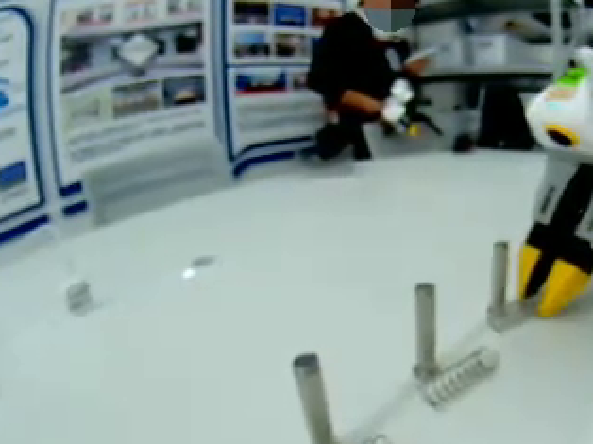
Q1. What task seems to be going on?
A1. Handling springs and metal pins

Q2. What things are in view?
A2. Upright metal pins, coil springs, a gripper with yellow tips, a white table, wall posters and a person in dark clothes.

Q3. How far away does the surface at (x=567, y=140) sit from the point where this was shot?
A3. Approximately 0.226 m.

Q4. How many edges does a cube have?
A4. Twelve edges

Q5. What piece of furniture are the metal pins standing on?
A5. Table

Q6. What is the Euclidean distance between the upright pin at (x=312, y=407) and the surface at (x=592, y=142)?
A6. Approximately 0.238 m.

Q7. For the log: distance between the surface at (x=357, y=265) and the surface at (x=276, y=42)?
A7. Approximately 2.321 m.

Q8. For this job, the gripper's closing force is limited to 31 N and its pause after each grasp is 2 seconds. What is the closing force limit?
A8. The closing force is limited to 31 N.

